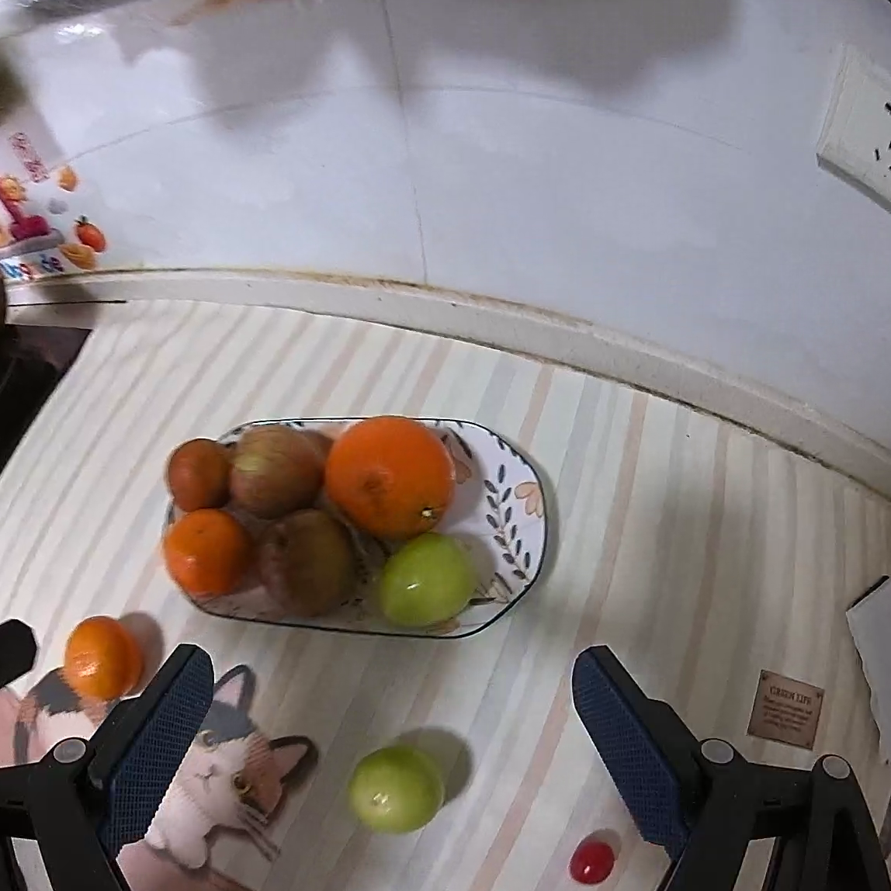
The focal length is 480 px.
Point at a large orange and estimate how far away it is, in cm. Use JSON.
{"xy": [390, 475], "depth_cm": 27.5}
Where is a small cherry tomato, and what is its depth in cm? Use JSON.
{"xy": [592, 859], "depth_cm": 21.8}
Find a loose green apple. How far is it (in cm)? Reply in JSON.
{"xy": [397, 790], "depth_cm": 22.3}
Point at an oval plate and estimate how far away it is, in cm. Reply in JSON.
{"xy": [523, 504], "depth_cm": 31.7}
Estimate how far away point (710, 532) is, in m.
0.307
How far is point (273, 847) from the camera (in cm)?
26.0
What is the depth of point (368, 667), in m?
0.306
